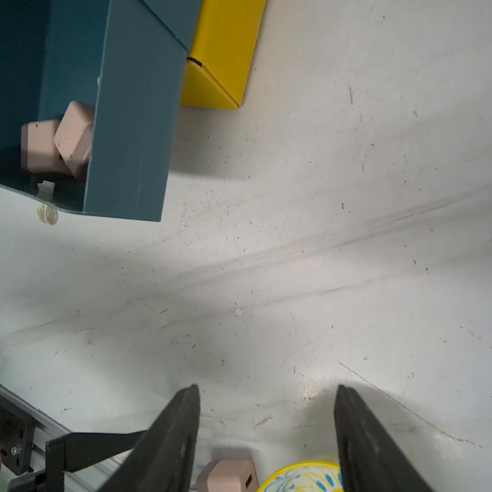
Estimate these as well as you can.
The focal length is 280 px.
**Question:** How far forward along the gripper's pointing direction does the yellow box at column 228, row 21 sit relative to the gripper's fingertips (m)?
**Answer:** 0.213

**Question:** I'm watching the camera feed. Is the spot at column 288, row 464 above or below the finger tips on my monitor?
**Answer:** below

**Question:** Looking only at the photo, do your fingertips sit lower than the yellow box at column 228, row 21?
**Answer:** yes

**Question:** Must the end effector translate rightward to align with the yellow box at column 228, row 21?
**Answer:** no

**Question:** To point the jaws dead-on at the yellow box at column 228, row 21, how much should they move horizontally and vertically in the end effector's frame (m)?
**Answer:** left by 0.033, up by 0.140

